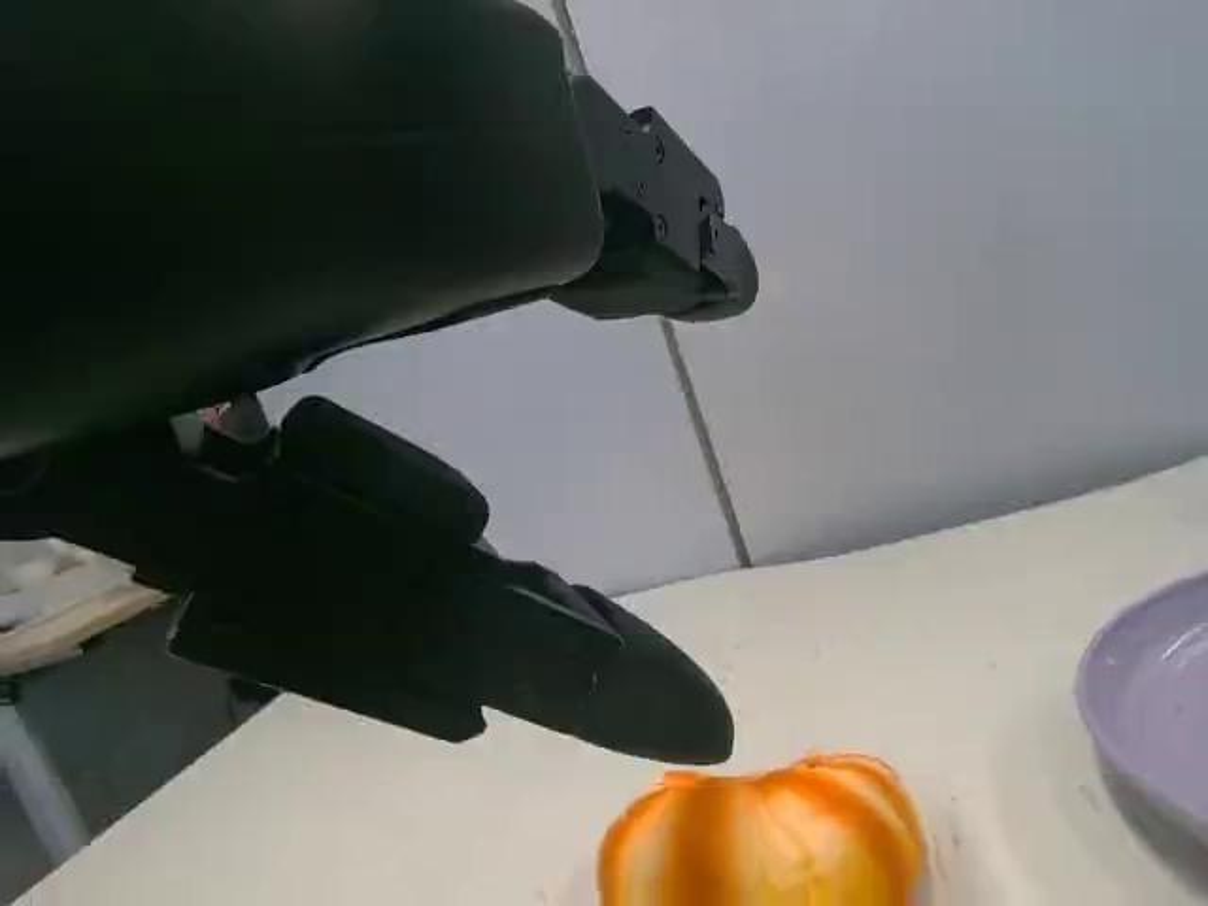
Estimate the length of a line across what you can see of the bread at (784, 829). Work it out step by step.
True size ≈ 10.6 cm
Endpoints: (608, 829), (922, 829)
Size in pixels = 922 - 608 = 314 px
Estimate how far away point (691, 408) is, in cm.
56.3
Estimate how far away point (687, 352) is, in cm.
54.7
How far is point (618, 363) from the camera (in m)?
0.566
